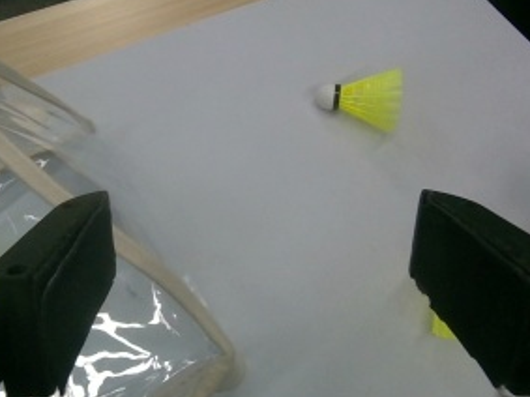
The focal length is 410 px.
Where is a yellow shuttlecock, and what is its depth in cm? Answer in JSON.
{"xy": [368, 98], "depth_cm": 40.1}
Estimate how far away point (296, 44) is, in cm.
46.2
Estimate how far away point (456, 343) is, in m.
0.35
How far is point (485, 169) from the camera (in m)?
0.43
